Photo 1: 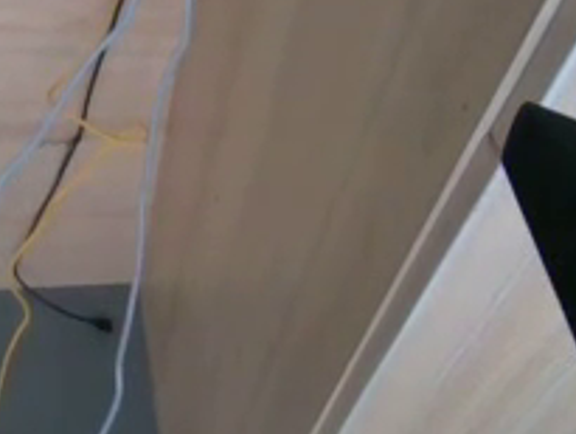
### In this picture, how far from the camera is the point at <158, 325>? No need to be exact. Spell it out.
one thousand seventy-eight millimetres

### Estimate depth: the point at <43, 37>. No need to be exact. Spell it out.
eight hundred seventy-four millimetres

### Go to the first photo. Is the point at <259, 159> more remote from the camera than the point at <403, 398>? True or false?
true

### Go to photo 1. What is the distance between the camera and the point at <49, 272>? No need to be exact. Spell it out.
one thousand one hundred fifty-nine millimetres

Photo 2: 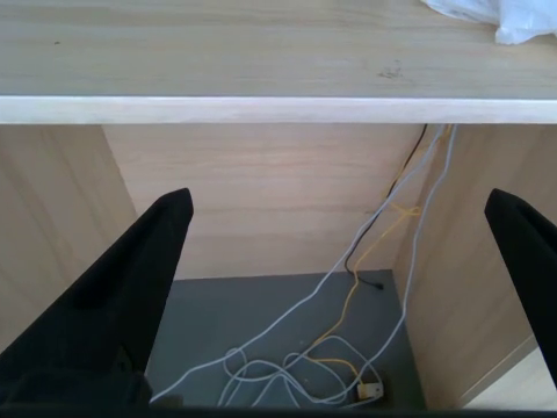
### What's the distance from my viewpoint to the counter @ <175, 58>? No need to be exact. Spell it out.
two hundred sixty-one millimetres

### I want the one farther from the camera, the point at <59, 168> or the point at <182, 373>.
the point at <182, 373>

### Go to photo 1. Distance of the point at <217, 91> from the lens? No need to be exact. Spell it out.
seven hundred ninety millimetres

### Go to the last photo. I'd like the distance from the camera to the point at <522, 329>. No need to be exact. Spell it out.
five hundred seventy-nine millimetres

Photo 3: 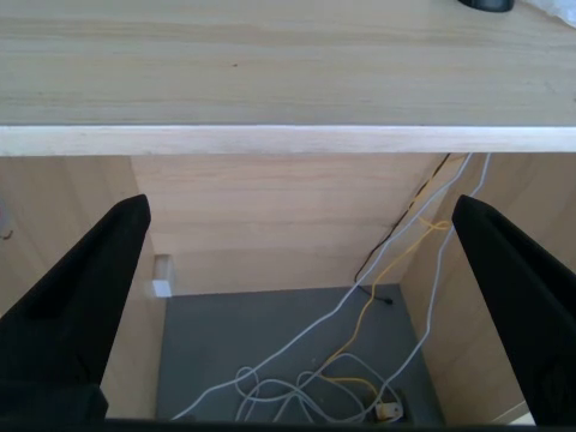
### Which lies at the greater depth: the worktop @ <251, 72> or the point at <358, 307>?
the point at <358, 307>

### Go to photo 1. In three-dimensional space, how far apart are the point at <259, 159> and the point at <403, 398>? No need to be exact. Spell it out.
two hundred sixteen millimetres

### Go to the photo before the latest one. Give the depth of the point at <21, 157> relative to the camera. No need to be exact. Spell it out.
five hundred fifty-five millimetres

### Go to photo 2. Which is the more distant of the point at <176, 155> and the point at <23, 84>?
the point at <176, 155>

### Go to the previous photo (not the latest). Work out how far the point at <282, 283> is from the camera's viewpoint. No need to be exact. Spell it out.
one thousand one hundred eighty-one millimetres

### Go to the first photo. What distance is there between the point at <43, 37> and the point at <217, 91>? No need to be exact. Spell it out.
two hundred nine millimetres

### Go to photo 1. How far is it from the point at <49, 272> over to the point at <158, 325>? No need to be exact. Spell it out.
one hundred eighty-three millimetres

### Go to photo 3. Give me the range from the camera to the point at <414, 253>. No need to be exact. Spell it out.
one thousand one hundred twenty-four millimetres

